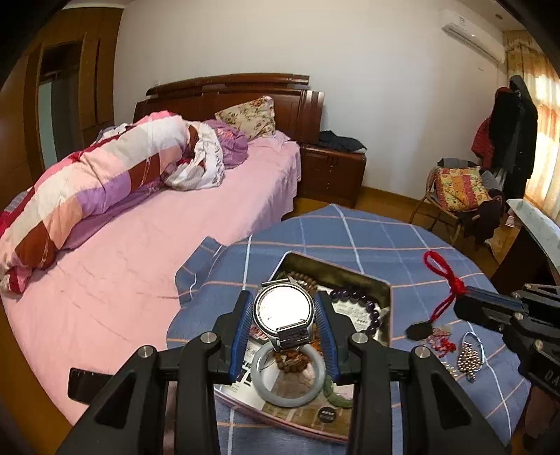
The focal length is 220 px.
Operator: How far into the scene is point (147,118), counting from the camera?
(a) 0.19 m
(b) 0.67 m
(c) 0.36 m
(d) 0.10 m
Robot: (b)
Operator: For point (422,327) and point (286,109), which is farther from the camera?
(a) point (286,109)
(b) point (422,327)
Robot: (a)
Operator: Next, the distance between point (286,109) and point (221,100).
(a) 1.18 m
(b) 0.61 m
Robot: (b)
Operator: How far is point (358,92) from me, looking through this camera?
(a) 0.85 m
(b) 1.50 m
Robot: (b)
